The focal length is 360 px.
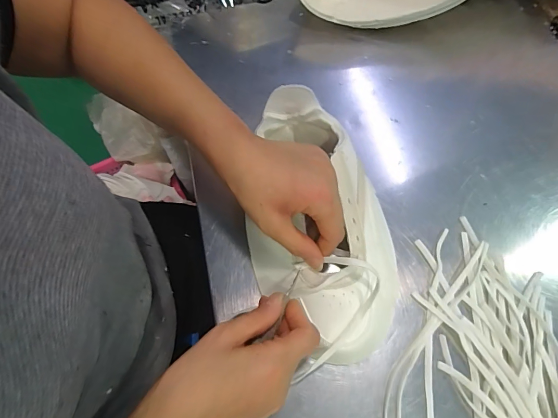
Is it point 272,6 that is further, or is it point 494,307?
point 272,6

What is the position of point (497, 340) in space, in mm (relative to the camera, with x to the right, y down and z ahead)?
(196, 118, 324)

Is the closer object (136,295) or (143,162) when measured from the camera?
(136,295)

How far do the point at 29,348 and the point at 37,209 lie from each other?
0.252 ft

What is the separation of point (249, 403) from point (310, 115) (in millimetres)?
257

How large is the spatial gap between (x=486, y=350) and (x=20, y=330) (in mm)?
350

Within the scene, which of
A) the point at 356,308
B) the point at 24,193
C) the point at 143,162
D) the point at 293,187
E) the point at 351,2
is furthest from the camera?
the point at 143,162

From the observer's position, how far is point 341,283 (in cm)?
31.7

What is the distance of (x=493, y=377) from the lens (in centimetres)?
31.0

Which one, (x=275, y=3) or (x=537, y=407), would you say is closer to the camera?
(x=537, y=407)

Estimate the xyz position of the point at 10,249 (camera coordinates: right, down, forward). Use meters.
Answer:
(-0.148, 0.022, 0.202)

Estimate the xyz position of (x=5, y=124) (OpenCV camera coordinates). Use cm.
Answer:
(-16.4, -5.1, 21.9)

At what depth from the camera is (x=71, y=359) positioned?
0.709 ft

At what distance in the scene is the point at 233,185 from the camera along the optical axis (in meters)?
0.29

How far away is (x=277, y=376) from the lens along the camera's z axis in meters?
0.24

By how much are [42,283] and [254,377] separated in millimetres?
142

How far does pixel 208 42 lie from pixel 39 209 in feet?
1.19

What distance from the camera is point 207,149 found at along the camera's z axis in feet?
0.95

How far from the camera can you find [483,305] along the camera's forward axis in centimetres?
33.7

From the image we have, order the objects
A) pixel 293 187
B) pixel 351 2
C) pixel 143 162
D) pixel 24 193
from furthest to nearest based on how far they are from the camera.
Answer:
1. pixel 143 162
2. pixel 351 2
3. pixel 293 187
4. pixel 24 193

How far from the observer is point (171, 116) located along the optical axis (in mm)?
302

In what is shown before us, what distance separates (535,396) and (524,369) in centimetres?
2.1

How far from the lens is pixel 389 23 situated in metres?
0.47
